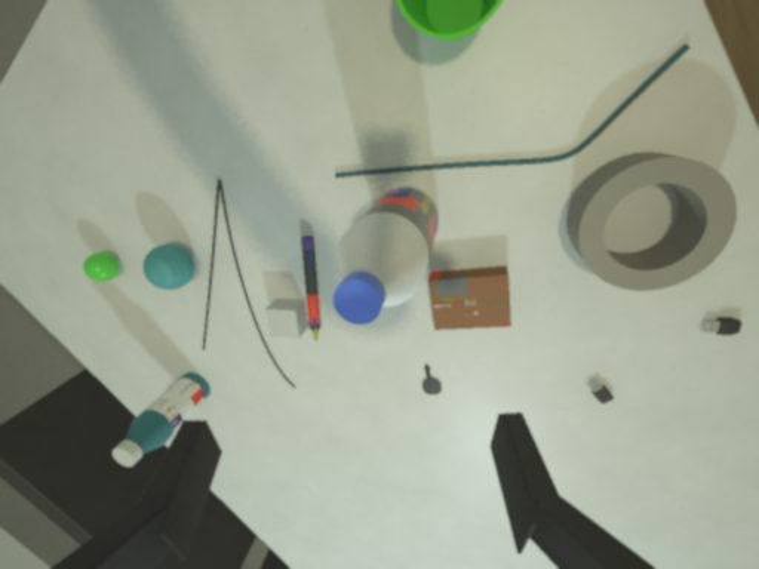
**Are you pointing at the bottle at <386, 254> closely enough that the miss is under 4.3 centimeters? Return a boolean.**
True

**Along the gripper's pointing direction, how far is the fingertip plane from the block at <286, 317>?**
Approx. 28.0 centimeters.

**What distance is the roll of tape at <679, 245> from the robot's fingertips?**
Approx. 36.4 centimeters.

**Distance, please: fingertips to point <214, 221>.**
Approx. 41.2 centimeters.

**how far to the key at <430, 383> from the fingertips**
Approx. 38.7 centimeters.

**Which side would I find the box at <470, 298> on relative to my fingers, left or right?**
Right.

